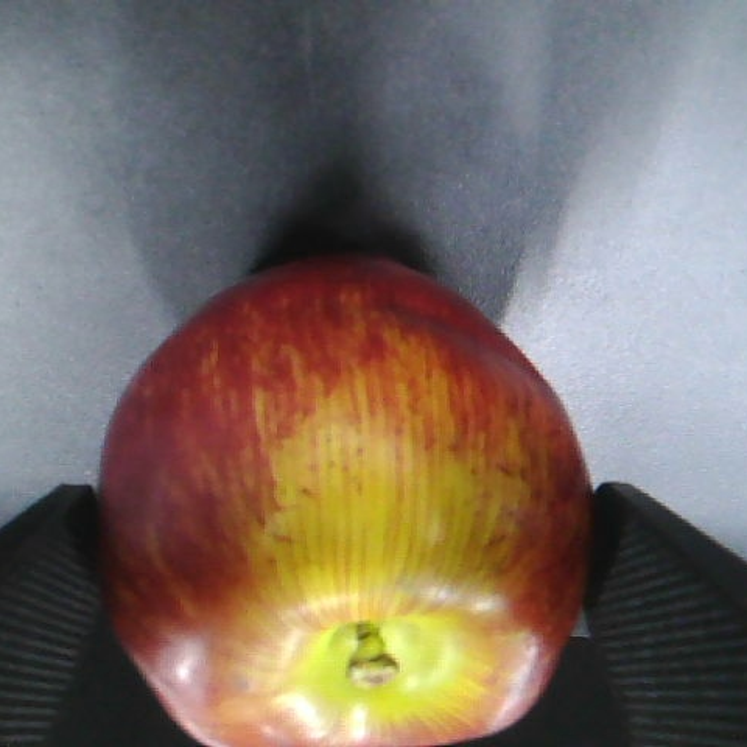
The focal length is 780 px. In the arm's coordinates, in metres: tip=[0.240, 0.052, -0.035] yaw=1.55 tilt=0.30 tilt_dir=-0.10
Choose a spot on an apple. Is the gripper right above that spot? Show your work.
Apple: pixel (347, 489)
Where the gripper would land: (343, 551)
Offset right in the image ≈ -0.001 m
Offset up in the image ≈ 0.028 m
Image right, in the arm's axes = (cos(yaw), sin(yaw)) = (cos(1.55), sin(1.55)) = (0.021, 1.000)
Image up, in the arm's axes = (-sin(yaw), cos(yaw)) = (-1.000, 0.021)
Move = offset right × image right + offset up × image up = -0.001 × (0.021, 1.000) + 0.028 × (-1.000, 0.021) = (-0.028, 0.000) m
Target = tip + move = (0.240, 0.052) + (-0.028, 0.000) = (0.212, 0.052) m
Distance to move = √((-0.028)² + 0.000²) = 0.028 m
Lined up (within 0.02 m)? 0.028 ≥ 0.02, so no
